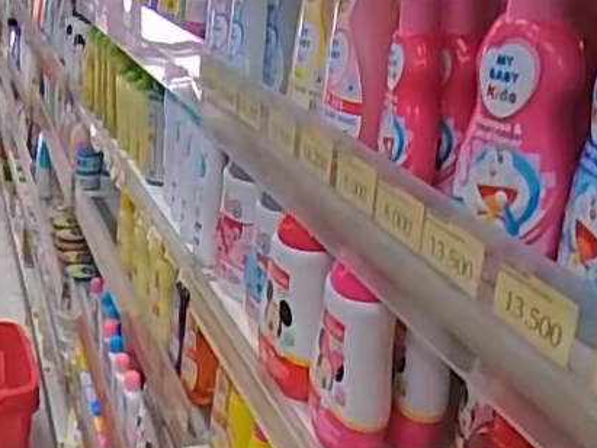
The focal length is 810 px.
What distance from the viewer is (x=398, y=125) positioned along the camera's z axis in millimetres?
487

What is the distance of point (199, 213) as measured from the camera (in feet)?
2.960

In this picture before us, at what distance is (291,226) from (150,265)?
551 millimetres

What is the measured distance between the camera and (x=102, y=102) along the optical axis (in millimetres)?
1431

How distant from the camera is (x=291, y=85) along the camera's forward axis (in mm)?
644

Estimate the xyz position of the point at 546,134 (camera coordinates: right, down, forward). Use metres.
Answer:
(0.115, -0.041, 0.378)

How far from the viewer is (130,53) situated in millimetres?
1210

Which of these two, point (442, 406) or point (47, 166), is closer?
point (442, 406)

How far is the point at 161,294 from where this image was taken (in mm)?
1091

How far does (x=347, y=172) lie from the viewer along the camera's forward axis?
509 millimetres

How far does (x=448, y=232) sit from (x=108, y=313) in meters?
1.061

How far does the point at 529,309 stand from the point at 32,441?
194.1cm

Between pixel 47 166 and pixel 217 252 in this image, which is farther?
pixel 47 166

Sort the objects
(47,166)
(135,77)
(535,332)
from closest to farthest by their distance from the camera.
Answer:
(535,332) < (135,77) < (47,166)

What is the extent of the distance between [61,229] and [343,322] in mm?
1455

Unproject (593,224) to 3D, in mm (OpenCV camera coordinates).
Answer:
(125, 0, 346)

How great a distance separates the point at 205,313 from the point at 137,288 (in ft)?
1.354

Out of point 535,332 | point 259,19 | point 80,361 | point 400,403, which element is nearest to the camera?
point 535,332

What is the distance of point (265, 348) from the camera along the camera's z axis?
68.6 centimetres

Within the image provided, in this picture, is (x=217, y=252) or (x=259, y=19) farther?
(x=217, y=252)

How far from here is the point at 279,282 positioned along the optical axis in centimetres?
66.3

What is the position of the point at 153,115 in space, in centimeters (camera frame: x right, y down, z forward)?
(-19.9, -14.8, 110.7)

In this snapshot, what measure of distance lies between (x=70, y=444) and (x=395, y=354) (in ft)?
4.959
